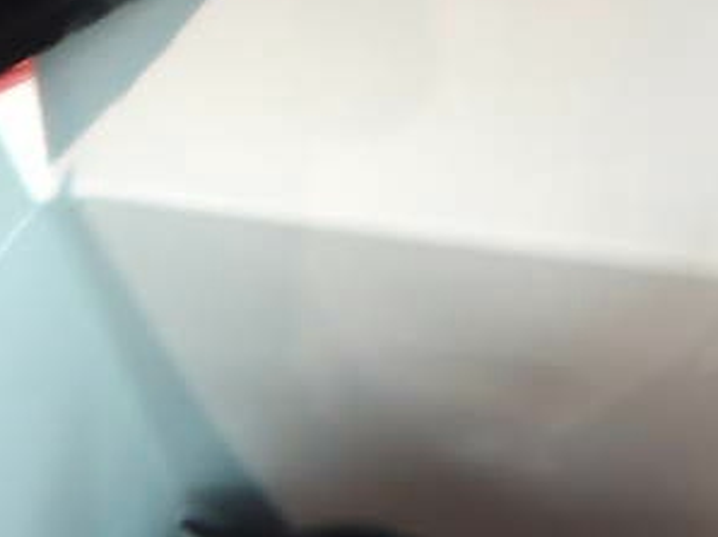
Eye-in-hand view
> At what distance from the camera does the box seen at (466, 97) appear?
14.5 centimetres.
> At what distance from the camera does the spot at (302, 20) appear?
14.1 centimetres.
> At what distance from the camera does the spot at (574, 3) appear?
13.1 centimetres.
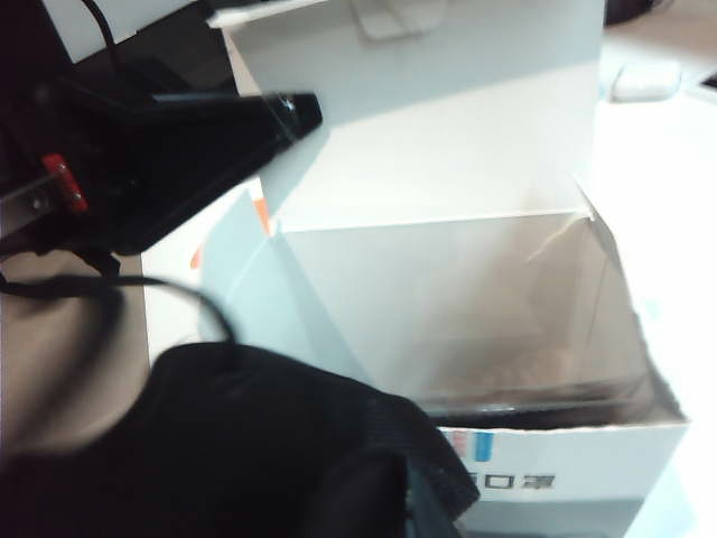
> At what distance from the camera does the spot at (166, 44) appear?
222.4 centimetres.
> At what distance from the camera does the spot at (215, 195) appear?
18.2 centimetres.
> At what distance from the camera does the spot at (521, 58) appear?
16.4 centimetres.
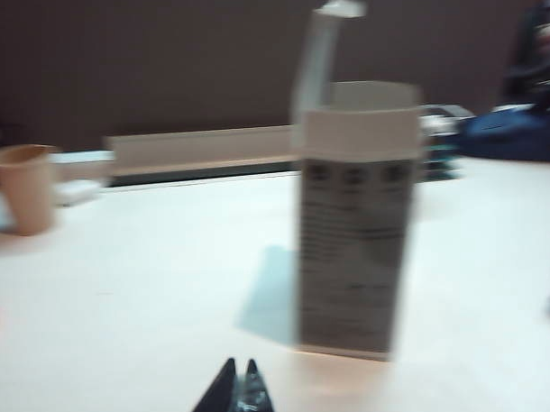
> At what distance from the camera does the spot at (350, 246) appear?
27.3 centimetres.
> At what distance from the camera does the paper cup seen at (25, 187) appear?
46.8 centimetres.
> At what distance from the camera does the mask box seen at (356, 226) appear?
26.5 centimetres.
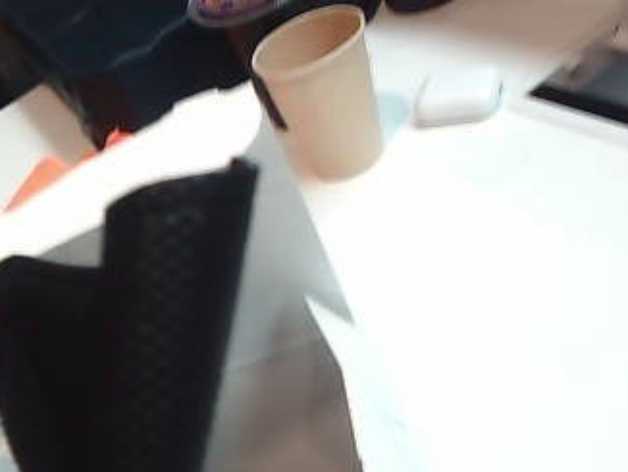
> At what distance from the camera does the small folded black fabric mask seen at (118, 419) appear?
6.8 centimetres.
> At what distance from the camera does the spot at (586, 166) appear?
54.8 centimetres.
> At what distance from the camera does the spot at (553, 218) appear?
52.2 centimetres.
